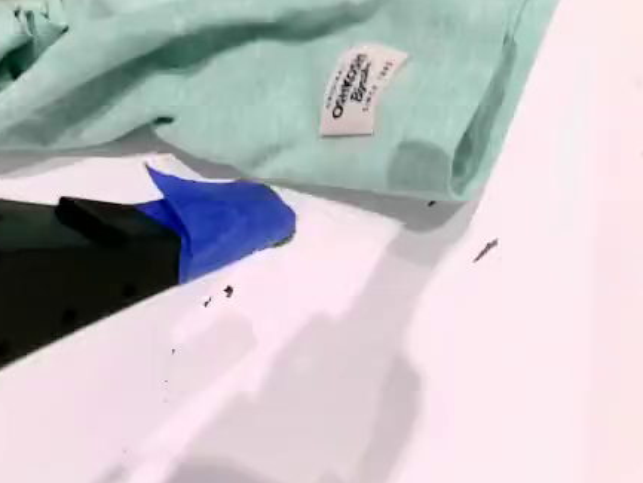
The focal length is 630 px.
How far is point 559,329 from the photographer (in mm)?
139

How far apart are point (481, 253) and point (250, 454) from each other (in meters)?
0.080

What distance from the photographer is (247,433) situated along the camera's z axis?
0.164m

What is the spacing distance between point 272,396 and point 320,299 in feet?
0.096

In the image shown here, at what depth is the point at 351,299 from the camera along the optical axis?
0.524 ft

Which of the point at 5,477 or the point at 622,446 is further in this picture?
the point at 5,477

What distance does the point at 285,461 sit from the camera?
0.159 m

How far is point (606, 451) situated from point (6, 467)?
0.162 m

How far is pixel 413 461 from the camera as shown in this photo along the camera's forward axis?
14.6cm

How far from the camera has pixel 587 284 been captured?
139mm

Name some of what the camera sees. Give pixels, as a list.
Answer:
- small white label [360,89]

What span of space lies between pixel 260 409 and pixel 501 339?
0.208 ft

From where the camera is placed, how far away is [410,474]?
0.145 meters

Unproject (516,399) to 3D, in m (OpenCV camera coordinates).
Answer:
(0.043, 0.038, 0.140)

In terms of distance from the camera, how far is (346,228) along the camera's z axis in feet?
0.539

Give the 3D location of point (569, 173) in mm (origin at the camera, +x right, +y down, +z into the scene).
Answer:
(57, -17, 146)

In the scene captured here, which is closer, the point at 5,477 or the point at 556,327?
the point at 556,327
